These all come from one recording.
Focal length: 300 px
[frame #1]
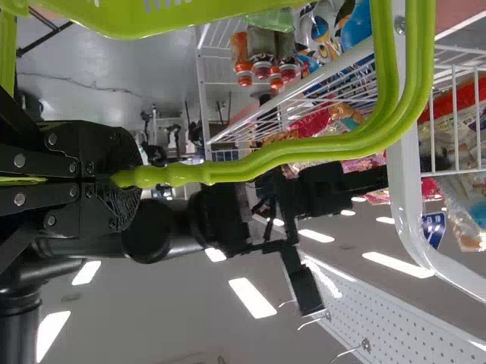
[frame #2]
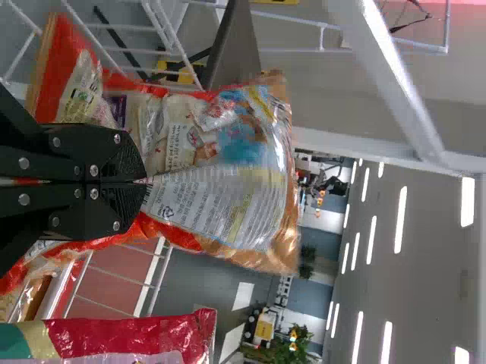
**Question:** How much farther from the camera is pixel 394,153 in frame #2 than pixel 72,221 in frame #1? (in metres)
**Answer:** 0.116

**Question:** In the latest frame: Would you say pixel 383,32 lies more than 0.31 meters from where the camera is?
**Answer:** No.

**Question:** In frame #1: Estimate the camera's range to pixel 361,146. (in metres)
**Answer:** 0.141

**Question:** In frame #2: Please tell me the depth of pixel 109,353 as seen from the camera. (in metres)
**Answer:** 0.201

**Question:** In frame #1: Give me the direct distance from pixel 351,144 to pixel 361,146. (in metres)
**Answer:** 0.005

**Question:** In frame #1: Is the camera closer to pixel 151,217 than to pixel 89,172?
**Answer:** No.

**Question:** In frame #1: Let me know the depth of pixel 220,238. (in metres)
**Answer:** 0.319

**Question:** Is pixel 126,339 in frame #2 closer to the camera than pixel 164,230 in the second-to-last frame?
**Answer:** Yes.

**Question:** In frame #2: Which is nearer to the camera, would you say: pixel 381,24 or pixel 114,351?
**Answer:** pixel 381,24

